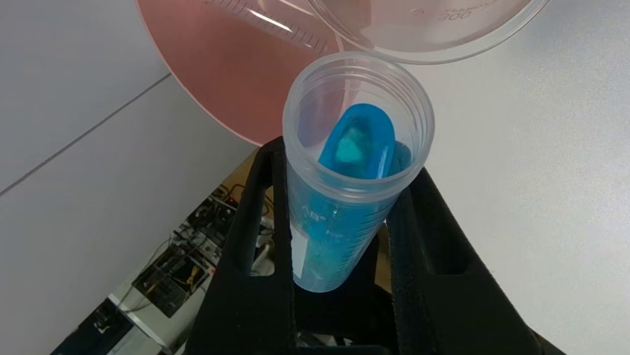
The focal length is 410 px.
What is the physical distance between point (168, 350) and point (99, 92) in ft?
8.53

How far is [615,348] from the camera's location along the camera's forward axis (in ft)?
1.06

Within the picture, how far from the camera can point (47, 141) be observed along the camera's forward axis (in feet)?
1.09

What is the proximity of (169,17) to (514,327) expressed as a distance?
0.26 metres

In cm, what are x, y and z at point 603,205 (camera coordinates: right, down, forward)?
(17.1, 1.6, 24.5)

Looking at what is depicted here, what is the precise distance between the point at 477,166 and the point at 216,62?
19.4 centimetres

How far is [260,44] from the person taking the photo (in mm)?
284

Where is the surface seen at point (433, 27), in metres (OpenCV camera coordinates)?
(0.037, -0.047, 0.127)

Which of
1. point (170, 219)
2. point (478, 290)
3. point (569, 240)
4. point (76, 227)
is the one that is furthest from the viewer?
point (170, 219)

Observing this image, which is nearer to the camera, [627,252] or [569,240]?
[627,252]

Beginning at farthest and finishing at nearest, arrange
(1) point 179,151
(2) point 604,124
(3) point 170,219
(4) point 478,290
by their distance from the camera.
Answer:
(3) point 170,219, (1) point 179,151, (2) point 604,124, (4) point 478,290

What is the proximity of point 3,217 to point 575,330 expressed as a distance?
0.49m

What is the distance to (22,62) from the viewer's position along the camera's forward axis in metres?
0.27

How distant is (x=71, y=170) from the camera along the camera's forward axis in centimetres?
37.9

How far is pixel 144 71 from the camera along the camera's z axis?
0.39 meters

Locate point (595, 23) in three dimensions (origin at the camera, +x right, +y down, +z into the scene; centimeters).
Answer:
(12.7, -7.0, 18.4)

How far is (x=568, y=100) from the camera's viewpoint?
215 millimetres

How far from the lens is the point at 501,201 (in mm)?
289

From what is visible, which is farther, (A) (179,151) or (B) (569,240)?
(A) (179,151)

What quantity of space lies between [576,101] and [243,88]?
0.656 ft

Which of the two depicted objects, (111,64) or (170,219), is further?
(170,219)

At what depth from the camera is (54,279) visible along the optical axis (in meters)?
0.46

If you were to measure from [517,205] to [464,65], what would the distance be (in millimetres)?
111
